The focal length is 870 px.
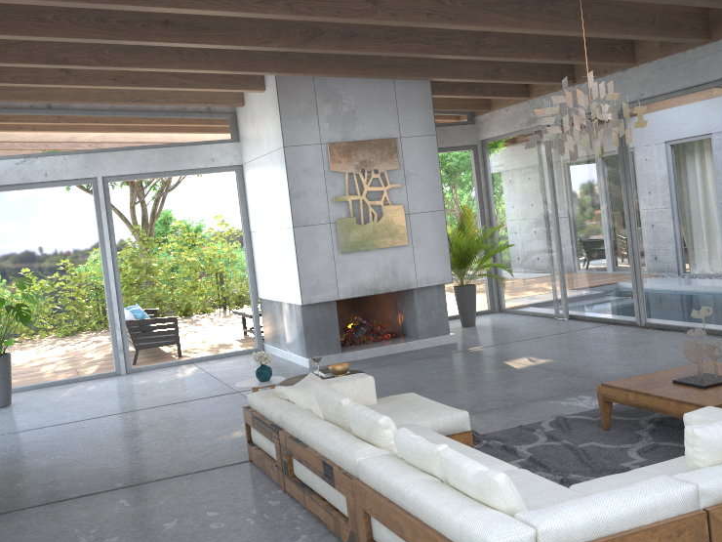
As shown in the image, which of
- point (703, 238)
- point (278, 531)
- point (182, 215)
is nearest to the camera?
point (278, 531)

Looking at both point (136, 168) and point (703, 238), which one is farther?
point (136, 168)

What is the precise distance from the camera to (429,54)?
9.02 metres

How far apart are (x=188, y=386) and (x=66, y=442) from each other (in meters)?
2.39

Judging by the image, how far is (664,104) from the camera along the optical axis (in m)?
9.87

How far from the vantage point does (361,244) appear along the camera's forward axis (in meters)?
10.7

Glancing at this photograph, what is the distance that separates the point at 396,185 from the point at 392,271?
42.4 inches

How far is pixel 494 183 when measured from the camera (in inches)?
530

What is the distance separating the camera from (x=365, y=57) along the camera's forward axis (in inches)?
395

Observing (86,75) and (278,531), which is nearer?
(278,531)

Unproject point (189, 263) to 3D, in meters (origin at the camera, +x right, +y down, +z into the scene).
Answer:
(-2.39, -0.11, 12.07)

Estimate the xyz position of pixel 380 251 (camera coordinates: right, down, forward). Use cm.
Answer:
(24, -24, 1078)

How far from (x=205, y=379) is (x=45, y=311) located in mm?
2543

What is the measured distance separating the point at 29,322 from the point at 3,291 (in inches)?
51.8

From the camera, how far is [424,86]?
11.0 metres

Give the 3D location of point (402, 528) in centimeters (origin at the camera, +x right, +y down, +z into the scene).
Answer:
(18, 112, 381)

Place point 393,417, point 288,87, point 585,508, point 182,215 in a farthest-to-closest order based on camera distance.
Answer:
point 182,215, point 288,87, point 393,417, point 585,508

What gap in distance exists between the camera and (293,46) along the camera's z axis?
8.48 m

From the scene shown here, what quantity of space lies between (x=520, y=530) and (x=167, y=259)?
942 cm

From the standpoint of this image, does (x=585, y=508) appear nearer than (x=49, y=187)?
Yes

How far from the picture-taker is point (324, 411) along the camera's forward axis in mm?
5398

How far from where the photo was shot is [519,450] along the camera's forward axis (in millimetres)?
5898

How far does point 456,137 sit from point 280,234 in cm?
394
